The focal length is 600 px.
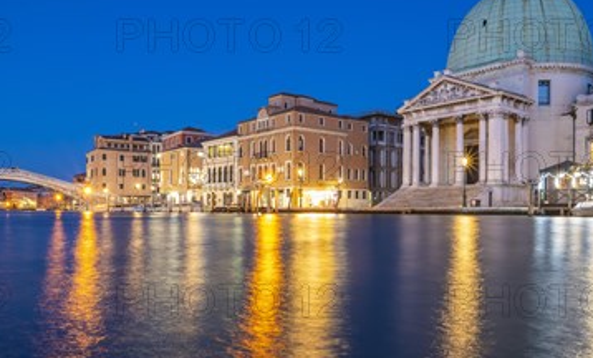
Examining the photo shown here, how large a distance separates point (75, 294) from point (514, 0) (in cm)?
7254

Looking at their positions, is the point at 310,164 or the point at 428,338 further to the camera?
the point at 310,164

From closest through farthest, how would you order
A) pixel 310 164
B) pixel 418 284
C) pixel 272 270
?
pixel 418 284, pixel 272 270, pixel 310 164

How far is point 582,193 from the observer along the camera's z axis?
5160cm

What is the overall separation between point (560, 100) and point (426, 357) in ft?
221

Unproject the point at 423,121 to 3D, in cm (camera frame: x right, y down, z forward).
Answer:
(1433, -646, 6888)

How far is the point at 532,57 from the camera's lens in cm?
6633

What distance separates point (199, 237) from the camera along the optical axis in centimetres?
1904

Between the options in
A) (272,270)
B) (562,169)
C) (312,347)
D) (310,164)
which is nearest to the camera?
(312,347)

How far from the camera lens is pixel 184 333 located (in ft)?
16.1

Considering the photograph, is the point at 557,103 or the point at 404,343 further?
the point at 557,103

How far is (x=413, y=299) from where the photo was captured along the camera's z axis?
22.0ft

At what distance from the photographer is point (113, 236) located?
65.3 feet

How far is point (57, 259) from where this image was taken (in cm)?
1167

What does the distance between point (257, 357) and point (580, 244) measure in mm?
13562

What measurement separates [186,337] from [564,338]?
3.01 meters

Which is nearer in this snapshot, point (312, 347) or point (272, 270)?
point (312, 347)

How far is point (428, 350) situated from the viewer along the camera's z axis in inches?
172

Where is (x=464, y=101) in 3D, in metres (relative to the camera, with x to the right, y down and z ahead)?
(17.63, -8.08, 63.96)

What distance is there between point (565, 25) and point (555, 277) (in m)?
67.7

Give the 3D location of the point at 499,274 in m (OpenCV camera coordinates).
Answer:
(3.06, 1.44, 9.21)

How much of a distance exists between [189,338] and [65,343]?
941 mm

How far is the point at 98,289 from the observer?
24.4 ft
